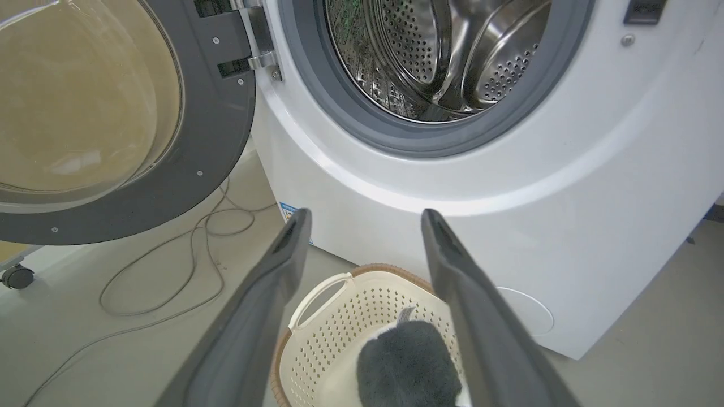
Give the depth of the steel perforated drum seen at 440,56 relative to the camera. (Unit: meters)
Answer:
0.626 meters
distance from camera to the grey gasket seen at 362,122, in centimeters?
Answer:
39.7 centimeters
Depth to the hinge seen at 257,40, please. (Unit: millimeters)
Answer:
380 millimeters
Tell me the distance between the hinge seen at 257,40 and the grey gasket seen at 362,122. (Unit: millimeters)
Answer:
183 millimeters
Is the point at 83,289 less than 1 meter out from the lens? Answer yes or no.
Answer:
Yes
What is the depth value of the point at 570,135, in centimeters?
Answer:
26.0 centimeters
